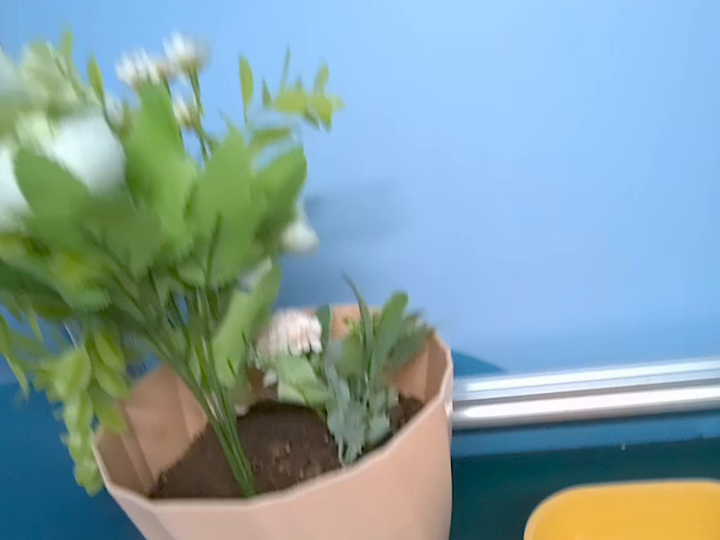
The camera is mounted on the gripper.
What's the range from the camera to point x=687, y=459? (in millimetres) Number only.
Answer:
385
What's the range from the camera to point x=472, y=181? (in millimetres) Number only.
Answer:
399
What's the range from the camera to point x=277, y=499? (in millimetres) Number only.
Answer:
200
